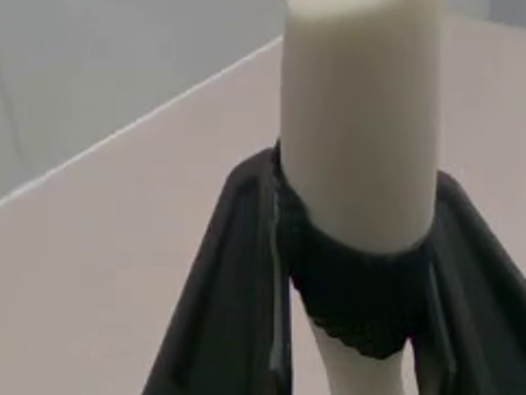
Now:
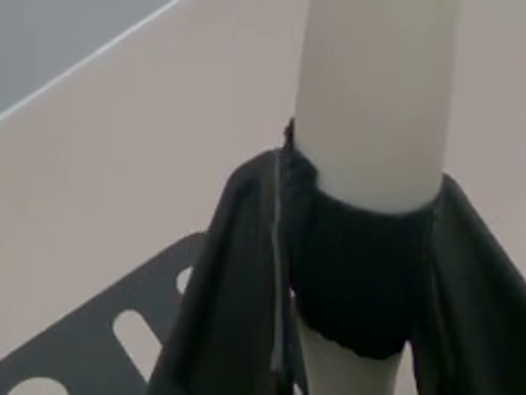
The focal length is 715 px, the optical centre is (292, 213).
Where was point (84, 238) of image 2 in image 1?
out of view
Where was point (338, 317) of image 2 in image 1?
on the gripper
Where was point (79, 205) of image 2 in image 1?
out of view
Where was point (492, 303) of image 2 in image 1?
on the gripper
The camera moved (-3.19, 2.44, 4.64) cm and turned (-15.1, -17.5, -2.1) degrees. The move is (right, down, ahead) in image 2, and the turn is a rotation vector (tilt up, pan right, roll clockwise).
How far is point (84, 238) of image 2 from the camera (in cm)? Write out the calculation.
In image 1: out of view, so can't triangulate
Depth by eye ≈ 50.6 cm
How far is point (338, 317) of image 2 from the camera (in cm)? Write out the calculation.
In image 1: it moves with the camera, so can't triangulate
Depth by eye ≈ 9.3 cm
